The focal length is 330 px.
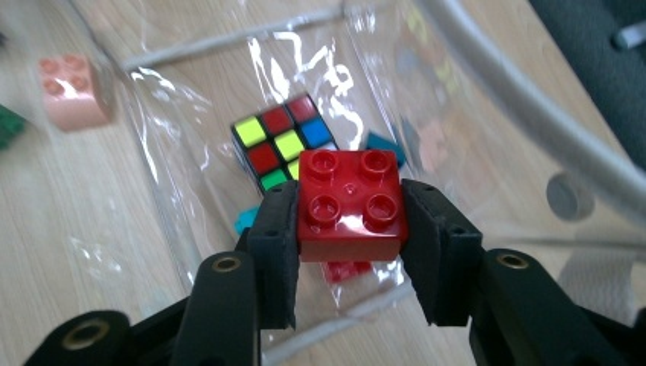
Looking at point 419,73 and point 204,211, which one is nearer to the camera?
point 204,211

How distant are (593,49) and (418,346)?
1.505 m

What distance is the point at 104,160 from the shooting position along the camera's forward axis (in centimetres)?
24.0

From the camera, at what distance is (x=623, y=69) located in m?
1.243

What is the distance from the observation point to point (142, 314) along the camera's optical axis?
223 mm

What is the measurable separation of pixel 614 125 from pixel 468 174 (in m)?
1.294

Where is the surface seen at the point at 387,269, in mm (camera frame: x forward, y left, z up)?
(258, -51, -67)

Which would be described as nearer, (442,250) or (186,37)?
(442,250)

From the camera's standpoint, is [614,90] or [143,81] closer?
[143,81]

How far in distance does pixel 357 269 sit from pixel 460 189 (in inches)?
4.79

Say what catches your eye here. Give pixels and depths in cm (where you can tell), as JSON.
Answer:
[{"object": "colour cube", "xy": [282, 141], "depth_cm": 20.6}, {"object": "red four-stud brick", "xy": [349, 202]}]

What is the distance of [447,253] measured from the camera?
6.8 cm

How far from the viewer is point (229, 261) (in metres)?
0.065

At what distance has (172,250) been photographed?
235mm

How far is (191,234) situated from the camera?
0.239 metres

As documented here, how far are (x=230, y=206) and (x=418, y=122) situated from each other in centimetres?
17.4

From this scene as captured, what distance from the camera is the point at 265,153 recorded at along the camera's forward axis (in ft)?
0.664

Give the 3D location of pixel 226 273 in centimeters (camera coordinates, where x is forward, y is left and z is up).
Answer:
(6.1, 1.8, -1.7)
